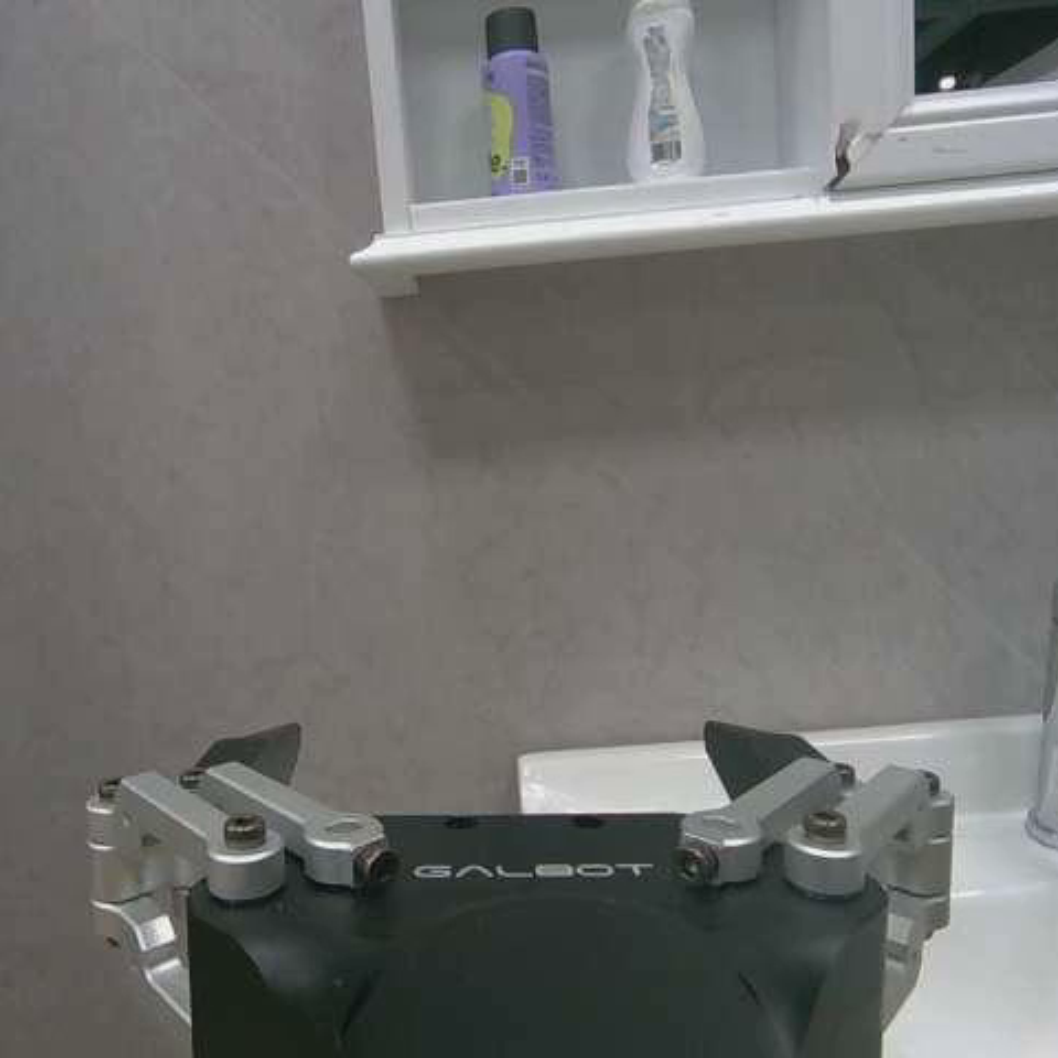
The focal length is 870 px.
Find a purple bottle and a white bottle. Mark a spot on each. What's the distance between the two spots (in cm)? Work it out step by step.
Purple bottle: at (516, 100), depth ≈ 55.0 cm
White bottle: at (666, 93), depth ≈ 54.6 cm
Difference across the image ≈ 9.5 cm
Depth difference = 55.0 - 54.6 = 0.4 cm
Total distance = √(difference across the image² + depth difference²) = √(9.5² + 0.4²) = 9.5 cm
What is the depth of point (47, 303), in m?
0.661
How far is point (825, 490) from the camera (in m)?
0.657
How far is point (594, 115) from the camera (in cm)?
62.2
